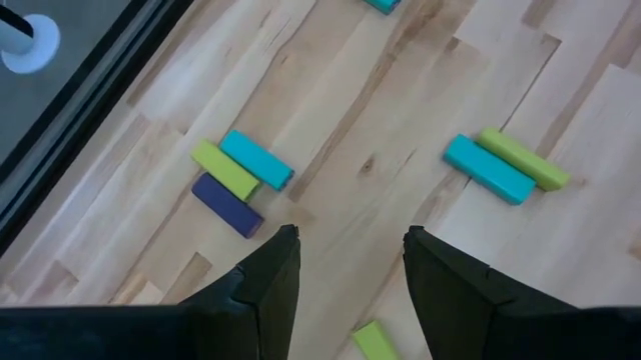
Query: To get the purple block at x=210, y=191 more centred, should the arm rotate the camera a bit left?
Result: yes
Query: If a line-scan sensor read this frame column by column starting from the right edge, which would it capture first, the yellow-green bar at x=371, y=338 or the cyan block at x=493, y=173?
Result: the cyan block
Query: Which object has less sideways clearance from the picture's left border, the yellow-green bar at x=371, y=338 or the yellow-green block at x=551, y=178?
Result: the yellow-green bar
Query: Tap the cyan block at x=493, y=173 on its side nearest the purple block at x=210, y=191. Does it scoot right or left as the camera sees it?
Result: right
